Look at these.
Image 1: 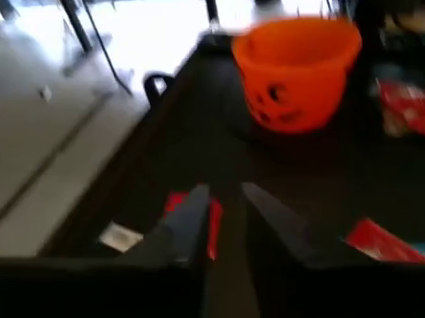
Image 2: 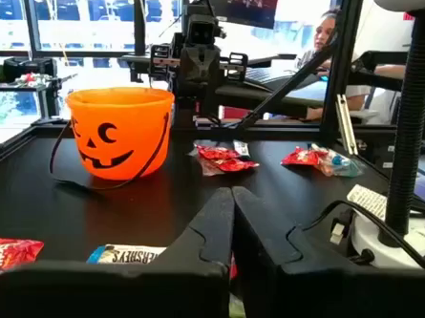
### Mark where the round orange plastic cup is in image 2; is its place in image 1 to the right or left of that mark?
Right

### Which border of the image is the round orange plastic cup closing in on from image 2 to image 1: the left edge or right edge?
Right edge

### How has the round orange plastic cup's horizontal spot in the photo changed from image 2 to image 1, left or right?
Right

